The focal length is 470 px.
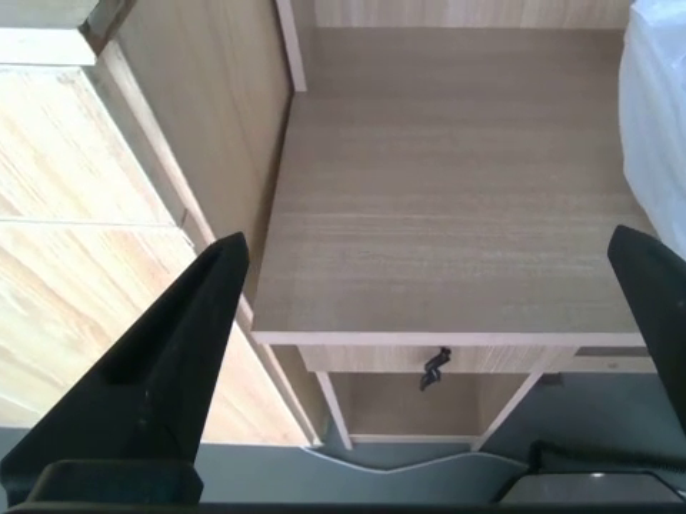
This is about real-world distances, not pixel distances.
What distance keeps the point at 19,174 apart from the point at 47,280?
0.15 meters

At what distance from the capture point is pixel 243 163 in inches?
17.05

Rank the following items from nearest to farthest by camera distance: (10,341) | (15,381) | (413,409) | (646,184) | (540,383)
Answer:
(646,184), (10,341), (15,381), (413,409), (540,383)

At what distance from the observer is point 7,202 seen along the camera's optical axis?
33.0 centimetres

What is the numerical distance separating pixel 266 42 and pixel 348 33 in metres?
0.20

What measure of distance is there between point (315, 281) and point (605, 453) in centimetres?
89.8

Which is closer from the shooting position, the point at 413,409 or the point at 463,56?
the point at 463,56

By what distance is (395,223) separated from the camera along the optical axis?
46.1cm

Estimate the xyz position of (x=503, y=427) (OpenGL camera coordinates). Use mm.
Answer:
(360, -383, -1014)

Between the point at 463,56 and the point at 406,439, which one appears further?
the point at 406,439

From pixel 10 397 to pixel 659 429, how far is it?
128.5 centimetres

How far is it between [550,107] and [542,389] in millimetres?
732

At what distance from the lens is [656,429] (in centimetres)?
98.0

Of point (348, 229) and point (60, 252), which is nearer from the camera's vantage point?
point (60, 252)

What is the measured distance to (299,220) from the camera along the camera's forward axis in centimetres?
47.0

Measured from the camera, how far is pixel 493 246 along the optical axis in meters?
0.44

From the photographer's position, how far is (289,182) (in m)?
0.50

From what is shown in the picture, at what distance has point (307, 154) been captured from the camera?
0.52m

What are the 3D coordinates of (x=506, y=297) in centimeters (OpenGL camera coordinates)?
(14.7, -3.7, -40.8)

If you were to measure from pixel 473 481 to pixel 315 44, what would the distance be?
889mm

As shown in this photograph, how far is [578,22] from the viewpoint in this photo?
624mm

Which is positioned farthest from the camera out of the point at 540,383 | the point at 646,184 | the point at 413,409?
the point at 540,383

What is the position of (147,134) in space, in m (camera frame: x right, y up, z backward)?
(-0.113, 0.071, -0.285)
